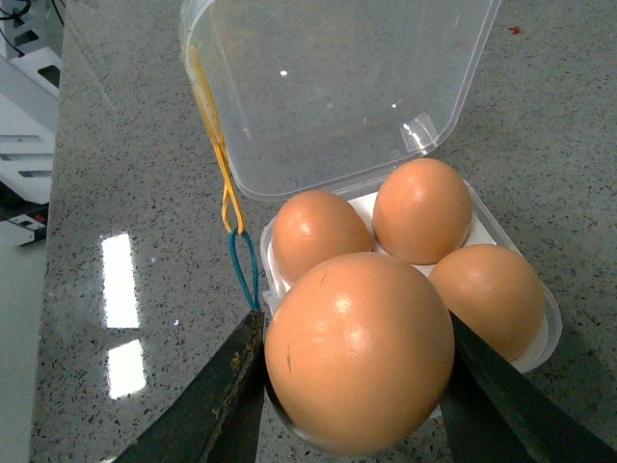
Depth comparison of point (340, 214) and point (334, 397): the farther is point (340, 214).
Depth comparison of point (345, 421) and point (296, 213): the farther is point (296, 213).
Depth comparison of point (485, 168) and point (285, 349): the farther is point (485, 168).
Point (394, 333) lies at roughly 7 cm from the camera.
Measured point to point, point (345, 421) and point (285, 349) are 2 cm apart.
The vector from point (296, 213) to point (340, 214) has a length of 2 cm.
